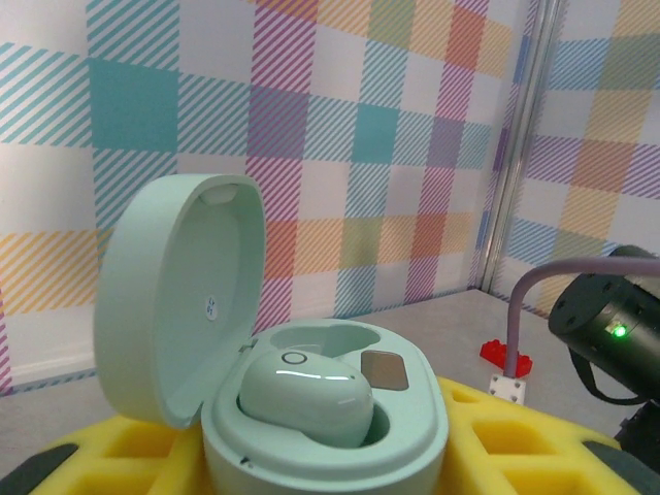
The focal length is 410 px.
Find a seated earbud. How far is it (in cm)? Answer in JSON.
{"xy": [312, 394], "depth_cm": 5.8}
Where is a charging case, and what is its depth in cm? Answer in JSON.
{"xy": [182, 277], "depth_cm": 7.3}
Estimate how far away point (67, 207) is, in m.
0.421
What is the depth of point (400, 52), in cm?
62.0
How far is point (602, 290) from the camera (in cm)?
22.7
